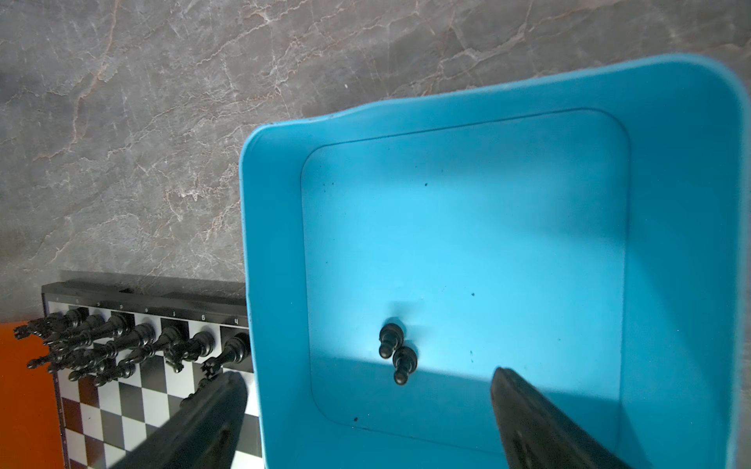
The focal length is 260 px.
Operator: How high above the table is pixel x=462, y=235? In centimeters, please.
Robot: 0.0 cm
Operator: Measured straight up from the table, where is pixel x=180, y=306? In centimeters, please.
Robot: 1.6 cm
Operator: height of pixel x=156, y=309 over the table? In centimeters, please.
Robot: 1.7 cm
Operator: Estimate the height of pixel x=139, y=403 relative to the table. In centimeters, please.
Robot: 1.7 cm
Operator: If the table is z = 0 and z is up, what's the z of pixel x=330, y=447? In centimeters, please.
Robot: 2.6 cm
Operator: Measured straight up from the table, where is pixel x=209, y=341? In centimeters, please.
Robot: 2.0 cm
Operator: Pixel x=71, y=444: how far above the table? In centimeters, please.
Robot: 1.7 cm
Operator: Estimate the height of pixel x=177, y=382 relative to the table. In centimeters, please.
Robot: 1.7 cm
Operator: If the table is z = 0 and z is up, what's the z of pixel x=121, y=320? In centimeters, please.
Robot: 2.1 cm
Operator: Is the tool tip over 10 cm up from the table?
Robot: no
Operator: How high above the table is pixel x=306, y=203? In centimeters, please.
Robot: 0.0 cm
